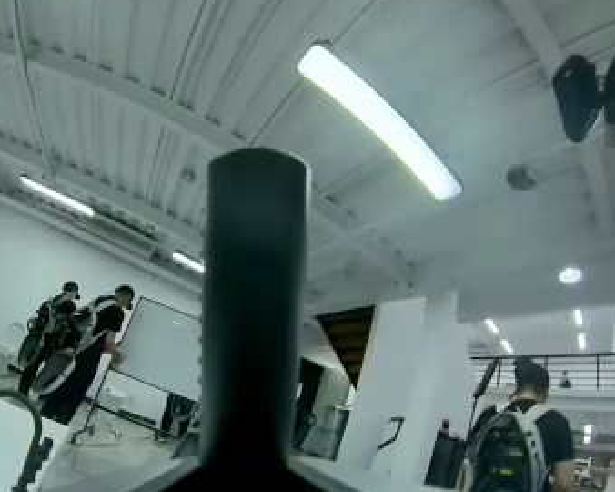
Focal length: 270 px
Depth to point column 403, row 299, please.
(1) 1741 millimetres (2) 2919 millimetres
2

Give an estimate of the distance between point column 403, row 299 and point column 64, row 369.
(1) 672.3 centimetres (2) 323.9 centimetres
2

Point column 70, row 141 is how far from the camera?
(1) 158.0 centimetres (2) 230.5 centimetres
2

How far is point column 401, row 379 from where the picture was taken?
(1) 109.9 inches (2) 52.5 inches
1

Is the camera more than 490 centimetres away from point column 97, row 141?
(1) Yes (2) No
2

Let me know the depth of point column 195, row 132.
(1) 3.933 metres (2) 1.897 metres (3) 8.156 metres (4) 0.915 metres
2

